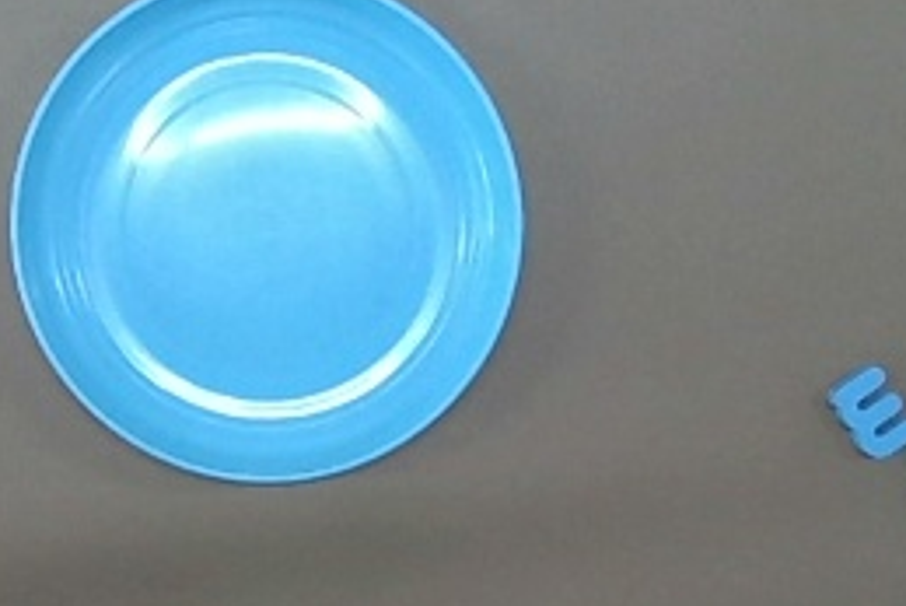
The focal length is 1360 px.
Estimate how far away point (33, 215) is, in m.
0.523
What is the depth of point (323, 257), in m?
0.543
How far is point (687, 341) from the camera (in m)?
0.562
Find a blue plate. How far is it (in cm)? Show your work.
Pixel: (264, 201)
Opposite edges: (12, 225), (519, 225)
Size in the image = 519 - 12 = 507 px
Real size: about 19.6 cm
Distance = focal length * real size / size in the image = 1360 * 19.6 / 507 = 52.6 cm
